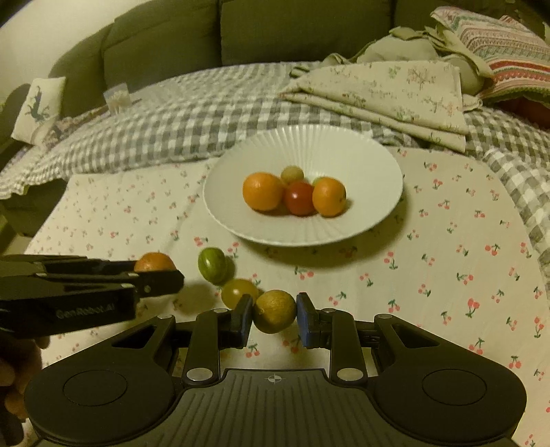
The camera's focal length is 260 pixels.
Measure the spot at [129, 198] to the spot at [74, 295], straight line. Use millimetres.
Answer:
322 mm
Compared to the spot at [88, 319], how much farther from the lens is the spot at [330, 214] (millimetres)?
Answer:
151 mm
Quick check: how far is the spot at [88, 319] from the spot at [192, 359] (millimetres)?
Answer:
66 mm
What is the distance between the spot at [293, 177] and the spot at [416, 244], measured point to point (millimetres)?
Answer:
154 mm
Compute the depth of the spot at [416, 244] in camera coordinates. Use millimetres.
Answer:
225 mm
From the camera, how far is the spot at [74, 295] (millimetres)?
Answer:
84 mm
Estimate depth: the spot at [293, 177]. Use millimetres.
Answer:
288 mm
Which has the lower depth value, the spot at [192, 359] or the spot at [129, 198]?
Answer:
The spot at [192, 359]
